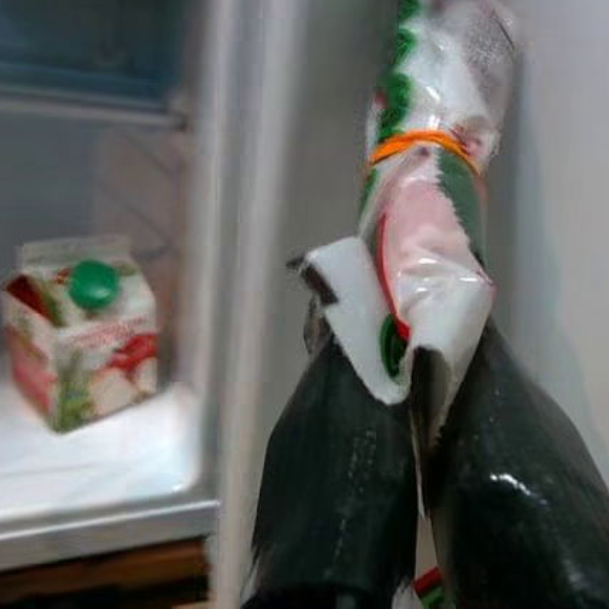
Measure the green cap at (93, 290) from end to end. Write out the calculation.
True span ≈ 3.1 cm
Opposite edges: (93, 260), (93, 310)
Span in the image = 310 - 260 = 50 px
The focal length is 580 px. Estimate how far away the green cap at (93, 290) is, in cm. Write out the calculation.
Depth = focal length * true span / span in the image = 580 * 3.1 / 50 = 36.0 cm
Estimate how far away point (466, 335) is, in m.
0.066
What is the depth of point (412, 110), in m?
0.107
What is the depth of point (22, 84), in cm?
40.0
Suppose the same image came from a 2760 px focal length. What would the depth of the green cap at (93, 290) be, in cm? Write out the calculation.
Depth = focal length * true span / span in the image = 2760 * 3.1 / 50 = 171.1 cm
